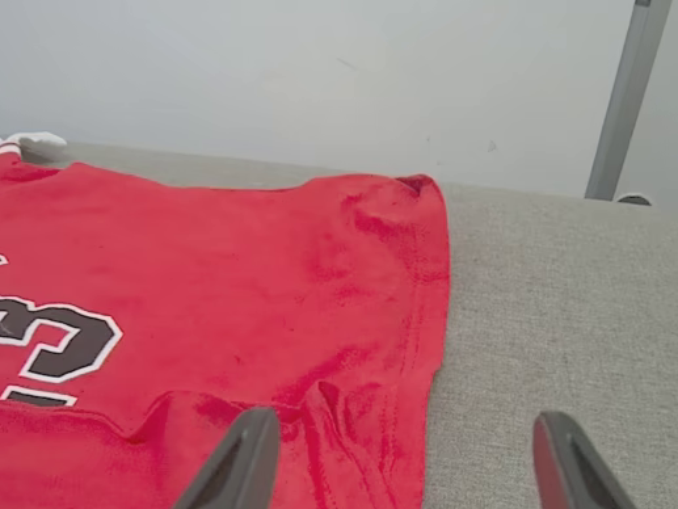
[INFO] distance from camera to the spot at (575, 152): 67.8 cm
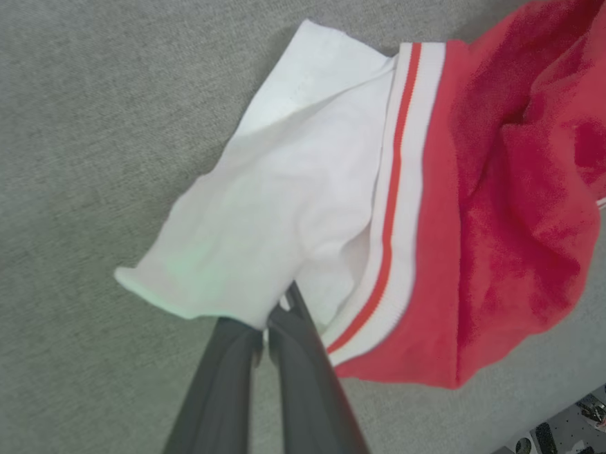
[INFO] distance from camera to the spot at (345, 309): 14.5 cm
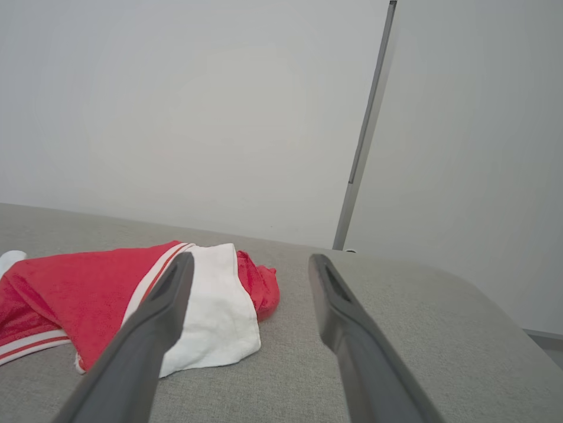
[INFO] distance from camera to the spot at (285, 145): 71.7 cm
